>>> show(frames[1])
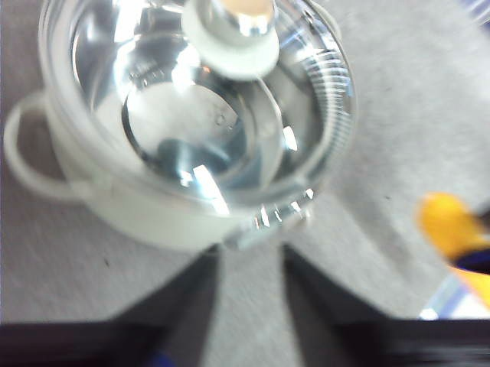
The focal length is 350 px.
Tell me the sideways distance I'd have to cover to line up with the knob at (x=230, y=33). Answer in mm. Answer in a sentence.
I need to move sideways to line up with the knob at (x=230, y=33), and the move is 13 millimetres left.
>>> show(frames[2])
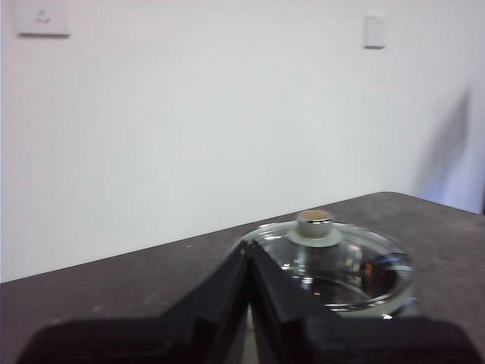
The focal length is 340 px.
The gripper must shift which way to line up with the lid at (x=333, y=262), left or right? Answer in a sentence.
Measured against the claw, the lid at (x=333, y=262) lies right.
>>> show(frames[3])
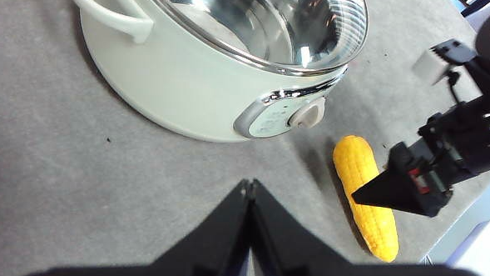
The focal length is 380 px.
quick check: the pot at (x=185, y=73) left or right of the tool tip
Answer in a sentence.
To reach the pot at (x=185, y=73), the hand has to go left.
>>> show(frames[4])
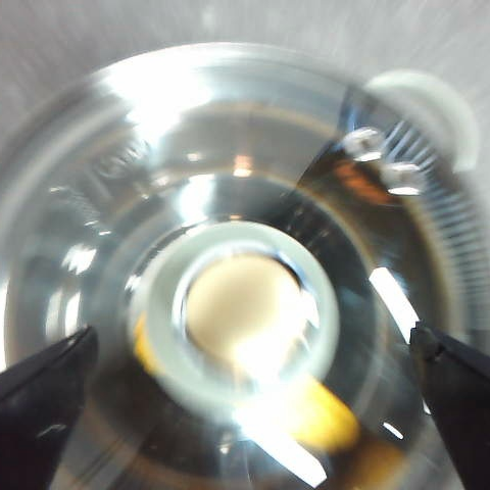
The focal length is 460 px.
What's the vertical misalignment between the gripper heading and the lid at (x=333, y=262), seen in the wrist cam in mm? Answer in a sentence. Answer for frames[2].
In the wrist camera image, the vertical offset of the lid at (x=333, y=262) from the gripper's pointing line is 218 millimetres down.
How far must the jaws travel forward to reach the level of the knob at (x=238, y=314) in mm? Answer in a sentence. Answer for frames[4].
The axial distance from the jaws to the knob at (x=238, y=314) is 19 millimetres.
